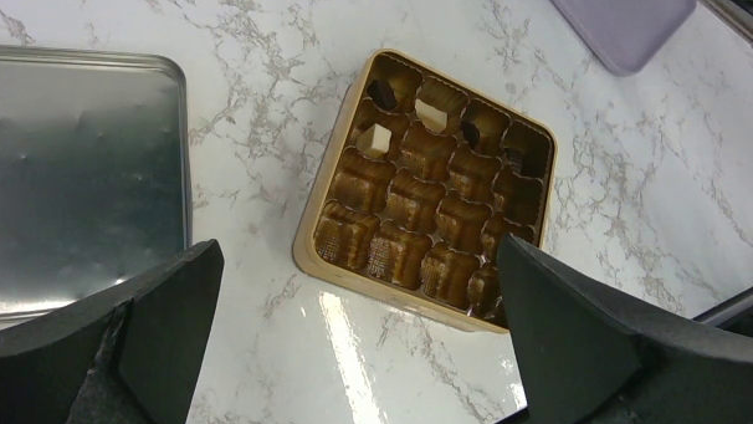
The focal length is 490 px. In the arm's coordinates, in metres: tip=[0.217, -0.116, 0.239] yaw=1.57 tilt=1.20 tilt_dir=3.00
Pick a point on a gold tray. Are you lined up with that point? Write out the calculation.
Gold tray: at (403, 228)
Where the gripper would land if lowered straight down: (257, 303)
Error right in the image ≈ 0.108 m
Error up in the image ≈ 0.059 m
Image right, in the arm's axes = (cos(yaw), sin(yaw)) = (cos(1.57), sin(1.57)) = (0.001, 1.000)
Image up, in the arm's axes = (-sin(yaw), cos(yaw)) = (-1.000, 0.001)
Move = error right × image right + error up × image up = 0.108 × (0.001, 1.000) + 0.059 × (-1.000, 0.001) = (-0.059, 0.108) m
Target = tip + move = (0.217, -0.116) + (-0.059, 0.108) = (0.158, -0.008) m
Distance to move = √((-0.059)² + 0.108²) = 0.123 m
Lined up (within 0.02 m)? 0.123 ≥ 0.02, so no
